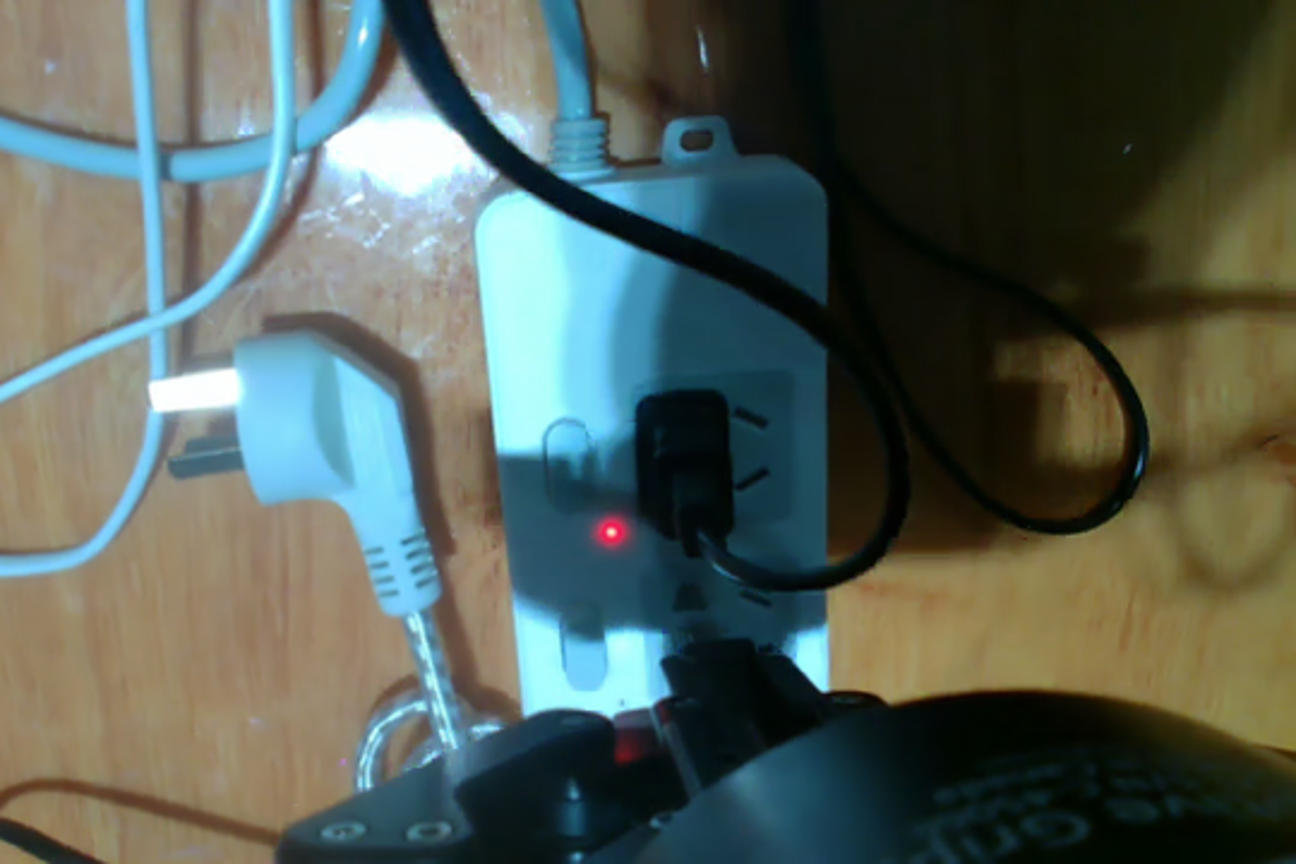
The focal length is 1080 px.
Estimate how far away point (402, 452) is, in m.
0.231
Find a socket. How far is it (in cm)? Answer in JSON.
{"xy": [615, 327], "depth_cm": 21.8}
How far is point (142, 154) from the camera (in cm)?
22.0
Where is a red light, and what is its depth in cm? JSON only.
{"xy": [610, 529], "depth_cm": 23.2}
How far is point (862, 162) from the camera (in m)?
0.239
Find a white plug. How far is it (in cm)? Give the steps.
Position in the image: (318, 406)
Opposite edges: (287, 501), (374, 371)
Apparent span = √((374 - 287)² + (501 - 371)²) = 156 px
Actual span ≈ 3.3 cm
Distance from the camera = focal length · actual span / apparent span = 1080 · 3.3 / 156 = 22.8 cm
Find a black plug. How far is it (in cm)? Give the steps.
Position in the image: (680, 416)
Opposite edges: (679, 393), (689, 556)
Apparent span = √((689 - 679)² + (556 - 393)²) = 163 px
Actual span ≈ 3.3 cm
Distance from the camera = focal length · actual span / apparent span = 1080 · 3.3 / 163 = 21.9 cm
